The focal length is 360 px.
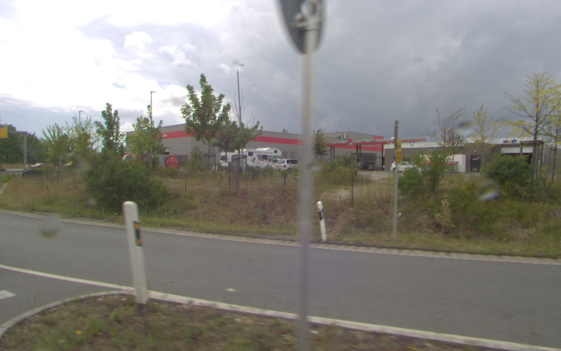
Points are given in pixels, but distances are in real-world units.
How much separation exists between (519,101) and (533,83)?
93 cm

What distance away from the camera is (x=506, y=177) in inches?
506

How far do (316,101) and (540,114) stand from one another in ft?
50.1

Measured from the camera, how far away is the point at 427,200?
1295 cm

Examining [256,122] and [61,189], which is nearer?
[256,122]

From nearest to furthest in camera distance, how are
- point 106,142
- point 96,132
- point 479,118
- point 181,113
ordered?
point 181,113
point 479,118
point 96,132
point 106,142

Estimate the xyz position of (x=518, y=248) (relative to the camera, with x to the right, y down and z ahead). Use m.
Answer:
(6.02, 1.76, 9.45)

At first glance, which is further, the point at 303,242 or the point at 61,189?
the point at 61,189

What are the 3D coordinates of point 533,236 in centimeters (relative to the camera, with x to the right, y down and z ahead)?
(735, 170, 1090)

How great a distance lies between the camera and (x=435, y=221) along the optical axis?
11942 millimetres

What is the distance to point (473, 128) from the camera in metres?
23.5

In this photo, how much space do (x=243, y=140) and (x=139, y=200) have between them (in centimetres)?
572

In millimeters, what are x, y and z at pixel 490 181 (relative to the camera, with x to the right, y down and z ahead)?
(7340, 207, 13027)

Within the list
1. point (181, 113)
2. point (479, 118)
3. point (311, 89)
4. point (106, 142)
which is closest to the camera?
point (311, 89)

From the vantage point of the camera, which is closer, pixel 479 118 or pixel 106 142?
pixel 479 118

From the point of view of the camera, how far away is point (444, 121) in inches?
832

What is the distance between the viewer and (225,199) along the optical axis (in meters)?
17.2

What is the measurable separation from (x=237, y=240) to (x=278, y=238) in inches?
49.1

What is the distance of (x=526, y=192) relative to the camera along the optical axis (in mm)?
12482

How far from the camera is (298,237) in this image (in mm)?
10607

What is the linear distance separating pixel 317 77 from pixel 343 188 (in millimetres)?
16176

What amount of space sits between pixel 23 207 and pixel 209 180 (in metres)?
9.95

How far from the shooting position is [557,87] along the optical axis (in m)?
13.8
